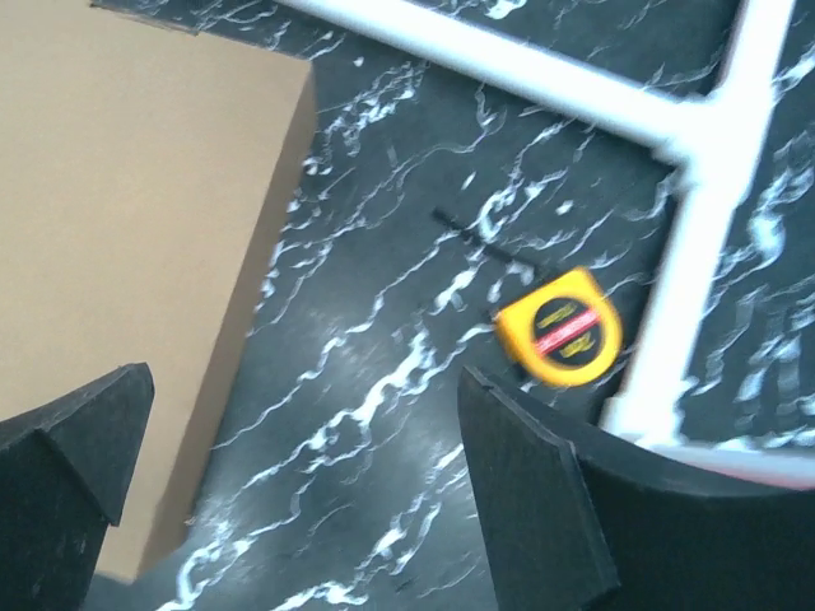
[request] Which side of the gripper, from the camera's view, would an incorrect description put the tape measure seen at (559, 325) on, left or right?
[reply] left
[request] Suppose a robot must pull the tape measure, not push it, so it ends up further off-centre in the image. Which side of the tape measure should the gripper hold, right or left?
[reply] right
[request] To get the box seen at (56, 242) out of the picture by the shortest sideways route, do I slide it right or left?
[reply] left
[request] Say the box seen at (56, 242) is blown rightward. Does it drift toward the middle or the edge of the image?
[reply] the middle
